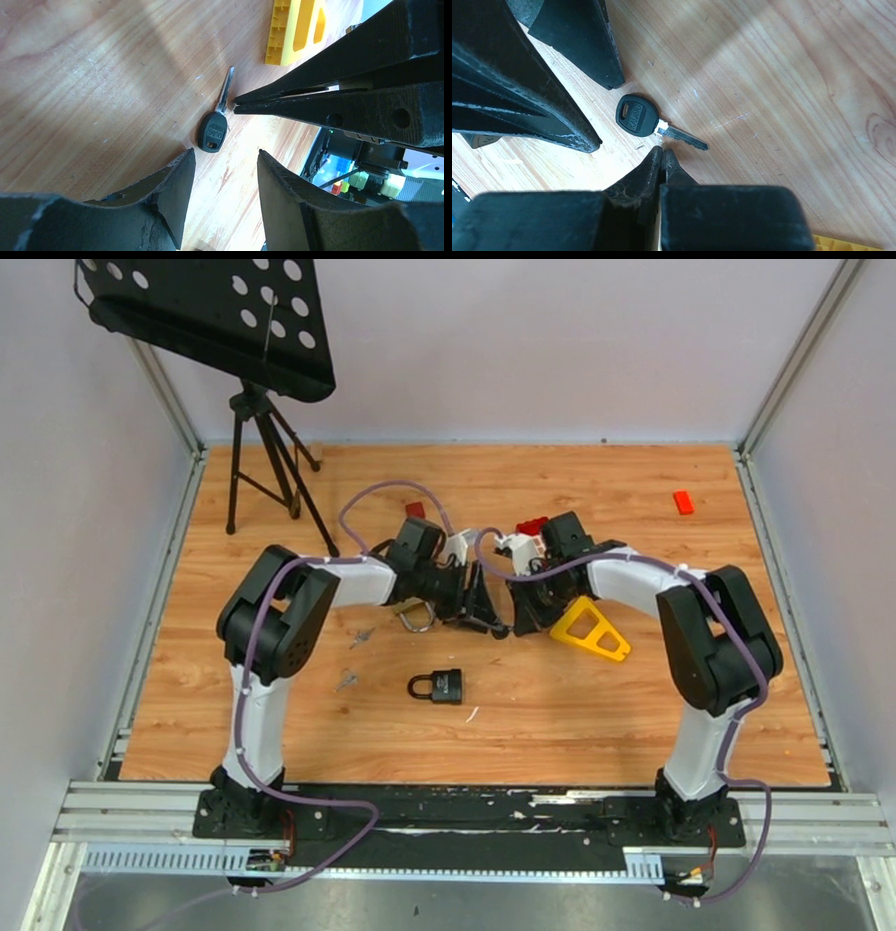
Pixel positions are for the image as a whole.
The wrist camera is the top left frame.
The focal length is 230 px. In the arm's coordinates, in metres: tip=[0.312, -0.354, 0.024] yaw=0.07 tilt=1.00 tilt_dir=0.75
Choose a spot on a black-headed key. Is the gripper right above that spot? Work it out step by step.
Black-headed key: at (215, 124)
Where the gripper would land: (208, 148)
Error right in the image ≈ 0.006 m
Error up in the image ≈ 0.017 m
Image right, in the arm's axes = (cos(yaw), sin(yaw)) = (cos(0.07), sin(0.07)) = (0.998, 0.070)
Image up, in the arm's axes = (-sin(yaw), cos(yaw)) = (-0.070, 0.998)
Move = error right · image right + error up · image up = 0.006 · (0.998, 0.070) + 0.017 · (-0.070, 0.998) = (0.005, 0.017) m
Goal = tip + move = (0.312, -0.354) + (0.005, 0.017) = (0.317, -0.337) m
Distance to move = √(0.005² + 0.017²) = 0.018 m
Lined up (within 0.02 m)? 0.018 < 0.02, so yes
